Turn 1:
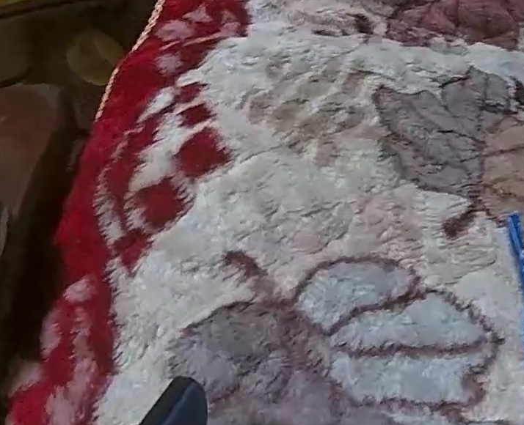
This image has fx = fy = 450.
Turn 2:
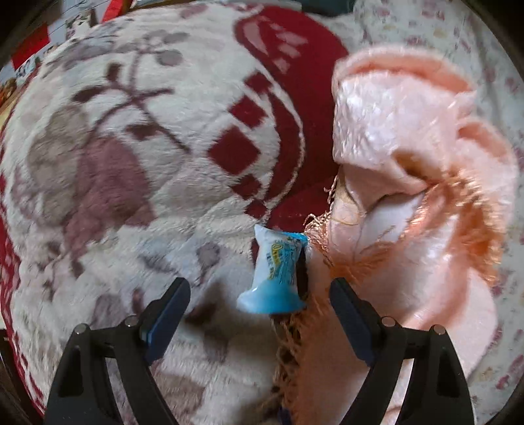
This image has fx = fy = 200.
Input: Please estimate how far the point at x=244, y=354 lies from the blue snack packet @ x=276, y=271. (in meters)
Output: 0.071 meters
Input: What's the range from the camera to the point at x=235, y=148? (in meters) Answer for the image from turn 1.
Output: 0.230 meters
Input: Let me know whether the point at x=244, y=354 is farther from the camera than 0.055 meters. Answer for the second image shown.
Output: yes
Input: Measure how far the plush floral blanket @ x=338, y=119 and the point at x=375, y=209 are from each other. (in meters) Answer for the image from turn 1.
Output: 0.061 meters
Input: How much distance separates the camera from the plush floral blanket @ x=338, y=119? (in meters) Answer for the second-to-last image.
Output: 0.239 meters
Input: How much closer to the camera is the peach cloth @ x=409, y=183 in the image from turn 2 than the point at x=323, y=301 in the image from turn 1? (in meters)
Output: 0.085 meters
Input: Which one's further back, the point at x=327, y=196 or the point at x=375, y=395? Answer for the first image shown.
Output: the point at x=327, y=196
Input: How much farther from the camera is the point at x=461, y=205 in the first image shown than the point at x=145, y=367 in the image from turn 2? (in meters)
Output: 0.160 meters
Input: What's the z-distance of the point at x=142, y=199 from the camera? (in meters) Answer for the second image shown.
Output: 0.139 meters
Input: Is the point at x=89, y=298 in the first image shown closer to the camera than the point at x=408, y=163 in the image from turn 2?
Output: no
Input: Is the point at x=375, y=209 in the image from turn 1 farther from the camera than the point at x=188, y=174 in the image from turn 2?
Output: yes
